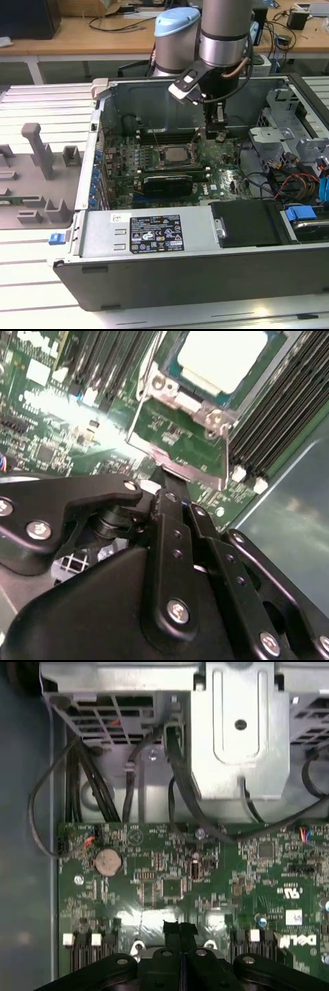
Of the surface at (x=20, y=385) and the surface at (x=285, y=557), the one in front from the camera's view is the surface at (x=20, y=385).
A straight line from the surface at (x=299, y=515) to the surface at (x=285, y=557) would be 0.05 m long.
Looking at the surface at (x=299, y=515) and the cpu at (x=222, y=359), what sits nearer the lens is the cpu at (x=222, y=359).
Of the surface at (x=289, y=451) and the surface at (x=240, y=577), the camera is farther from the surface at (x=289, y=451).
